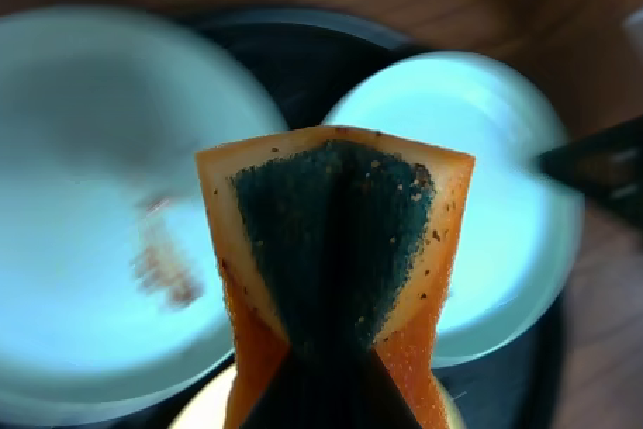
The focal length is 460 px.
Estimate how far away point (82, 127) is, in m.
0.223
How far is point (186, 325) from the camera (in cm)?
24.3
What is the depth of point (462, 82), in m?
0.302
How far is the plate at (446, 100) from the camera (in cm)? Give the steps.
True size ≈ 19.8 cm
Opposite edges: (413, 57), (532, 324)
Size in pixels = √((532 - 413)² + (324 - 57)²) = 292 px
Depth = focal length · true size / size in pixels = 460 · 19.8 / 292 = 31.2 cm
